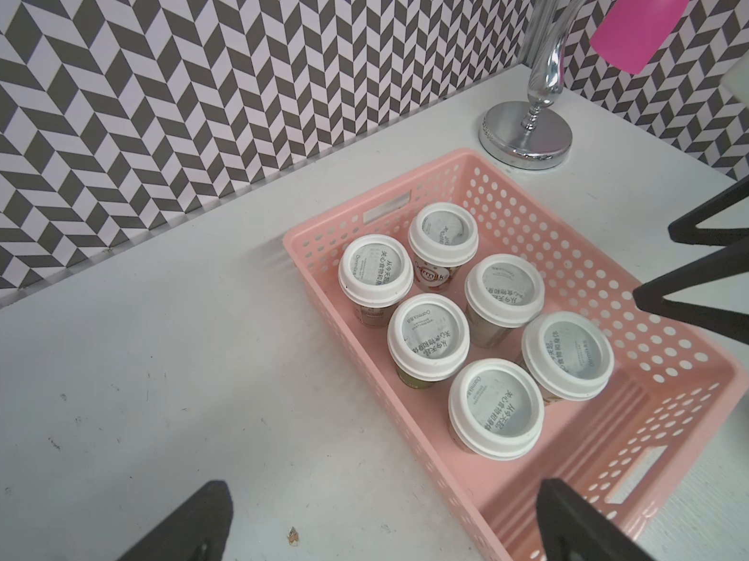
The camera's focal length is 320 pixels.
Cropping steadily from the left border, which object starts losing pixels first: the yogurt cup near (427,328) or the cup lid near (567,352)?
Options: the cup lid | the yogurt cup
the yogurt cup
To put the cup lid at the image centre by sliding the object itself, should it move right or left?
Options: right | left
left
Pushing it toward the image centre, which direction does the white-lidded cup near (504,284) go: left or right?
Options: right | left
left
